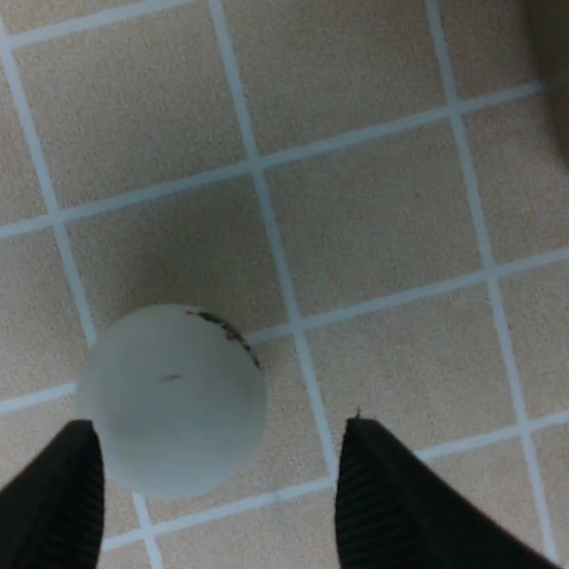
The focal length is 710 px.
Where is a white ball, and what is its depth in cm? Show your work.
Pixel: (171, 396)
Opposite edges: (129, 314), (218, 486)
Size in pixels = √((218 − 129)² + (486 − 314)²) = 194 px
Physical size ≈ 3.9 cm
Distance from the camera = focal length × physical size / size in pixels = 710 × 3.9 / 194 = 14.3 cm
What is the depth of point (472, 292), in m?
0.17
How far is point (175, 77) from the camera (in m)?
0.16
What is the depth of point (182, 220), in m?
0.17
